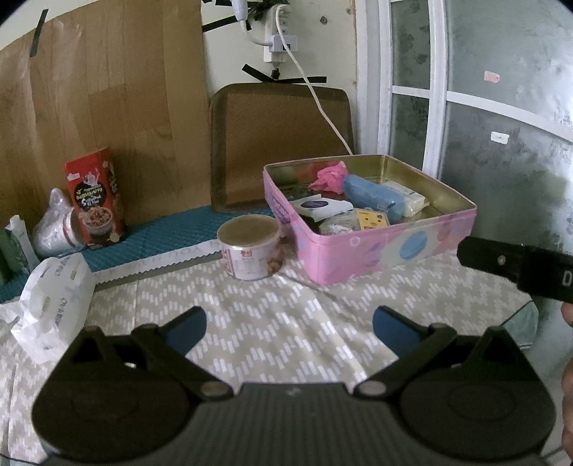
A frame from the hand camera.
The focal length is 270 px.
Operator: From this view, does the round tub at (251, 247) appear narrower than 20 cm? Reply YES or NO.
Robot: YES.
Operator: Would a robot that picked up the round tub at (251, 247) and carried it to the crumpled pink cloth at (330, 177) need to move it farther from the camera or closer to the camera?
Robot: farther
Operator: Relative to the blue roll at (372, 195), how far left/right, up/down and forward/back is the crumpled pink cloth at (330, 177), using the camera's directions? I need it in centimetres. Roughly is fine. Positive means right and down and forward.
Robot: (-6, -5, +8)
Operator: With the red snack bag at (95, 201) as reference, answer right or left: where is the round tub at (251, 247) in the image?
Robot: right
Operator: The brown tray at (279, 143) is where the pink tin box at (387, 247) has to end up. Which way does it move, left or right?
Robot: left
Operator: If the crumpled pink cloth at (330, 177) were slid to the pink tin box at (387, 247), which way would it move in the image, down or up?
Robot: down
